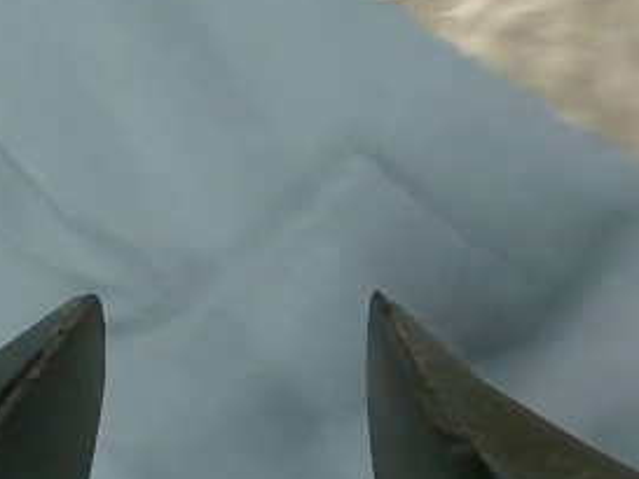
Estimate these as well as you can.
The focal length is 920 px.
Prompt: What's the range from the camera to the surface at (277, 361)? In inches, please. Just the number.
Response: 10.8

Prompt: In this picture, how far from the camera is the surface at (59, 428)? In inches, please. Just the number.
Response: 4.6

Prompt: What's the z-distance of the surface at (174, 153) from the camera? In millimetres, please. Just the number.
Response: 262

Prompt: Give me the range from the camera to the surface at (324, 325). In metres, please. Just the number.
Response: 0.274

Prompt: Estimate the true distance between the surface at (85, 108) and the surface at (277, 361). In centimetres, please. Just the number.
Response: 9.3

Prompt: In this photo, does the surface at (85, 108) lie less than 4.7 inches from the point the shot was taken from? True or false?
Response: False

